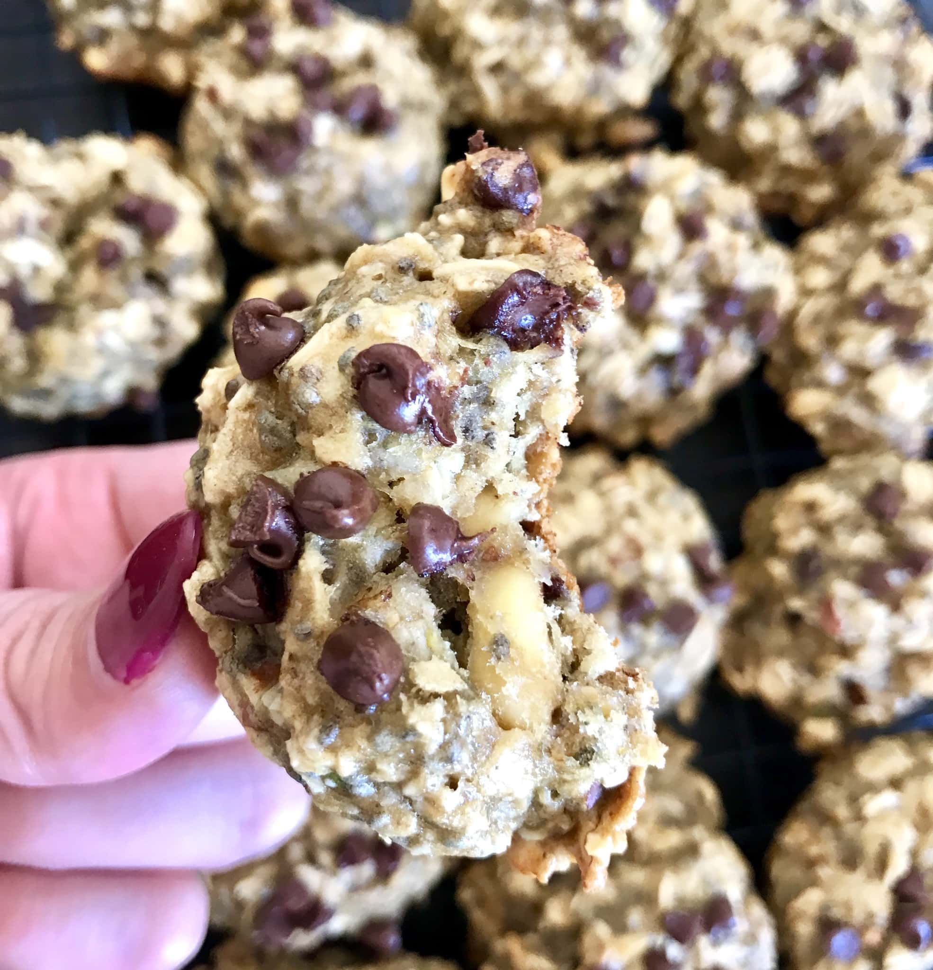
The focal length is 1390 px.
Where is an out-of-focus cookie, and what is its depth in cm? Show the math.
Position in the image: (667, 288)
Opposite edges: (659, 148), (673, 439)
Size in pixels = sqrt((673 - 659)**2 + (439 - 148)**2) = 291 px
Actual size ~ 4.8 cm
Depth = focal length * actual size / size in pixels = 1390 * 4.8 / 291 = 22.9 cm
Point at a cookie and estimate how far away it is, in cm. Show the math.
Position in the image: (420, 541)
Opposite edges: (455, 850), (472, 139)
Size in pixels = sqrt((472 - 455)**2 + (850 - 139)**2) = 711 px
Actual size ~ 6.5 cm
Depth = focal length * actual size / size in pixels = 1390 * 6.5 / 711 = 12.7 cm
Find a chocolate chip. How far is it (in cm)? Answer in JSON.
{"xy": [524, 311], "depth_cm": 12.9}
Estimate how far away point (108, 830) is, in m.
0.199
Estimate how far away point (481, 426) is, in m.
0.133
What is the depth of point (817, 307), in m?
0.239
